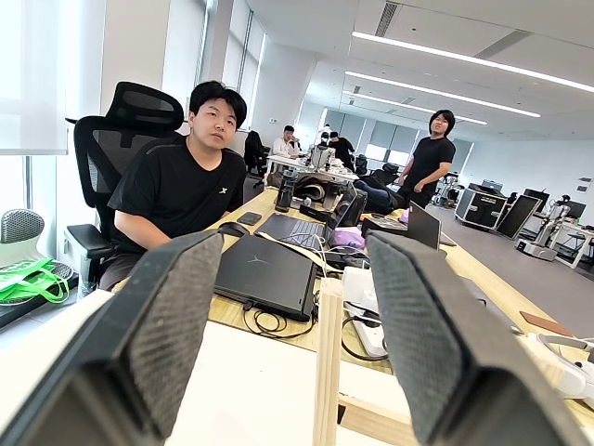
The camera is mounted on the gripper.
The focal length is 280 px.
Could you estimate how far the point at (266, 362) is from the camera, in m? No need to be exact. About 0.45 m
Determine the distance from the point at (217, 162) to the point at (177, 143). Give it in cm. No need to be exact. About 16 cm
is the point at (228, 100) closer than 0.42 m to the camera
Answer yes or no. No
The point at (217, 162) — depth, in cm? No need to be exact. About 112 cm
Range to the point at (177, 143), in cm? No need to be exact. About 107 cm
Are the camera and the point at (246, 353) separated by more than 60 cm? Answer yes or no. No
